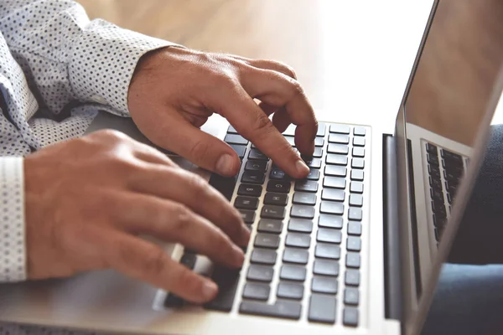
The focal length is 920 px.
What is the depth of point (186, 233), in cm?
55.3
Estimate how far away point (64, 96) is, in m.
0.749
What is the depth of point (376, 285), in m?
0.570
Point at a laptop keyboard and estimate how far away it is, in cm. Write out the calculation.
Pixel: (298, 231)
Edge pixels: (272, 316), (329, 124)
Apparent size = sqrt((329 - 272)**2 + (316 - 124)**2) = 200 px
Physical size ~ 13.2 cm
Distance = focal length * physical size / apparent size = 920 * 13.2 / 200 = 60.7 cm
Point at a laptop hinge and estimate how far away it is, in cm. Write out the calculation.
Pixel: (391, 231)
Edge pixels: (387, 134), (394, 318)
Apparent size = sqrt((394 - 387)**2 + (318 - 134)**2) = 184 px
Physical size ~ 12.1 cm
Distance = focal length * physical size / apparent size = 920 * 12.1 / 184 = 60.5 cm
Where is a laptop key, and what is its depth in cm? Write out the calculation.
Pixel: (272, 309)
Edge pixels: (239, 307), (300, 310)
Apparent size = sqrt((300 - 239)**2 + (310 - 307)**2) = 61 px
Physical size ~ 3.7 cm
Distance = focal length * physical size / apparent size = 920 * 3.7 / 61 = 55.8 cm
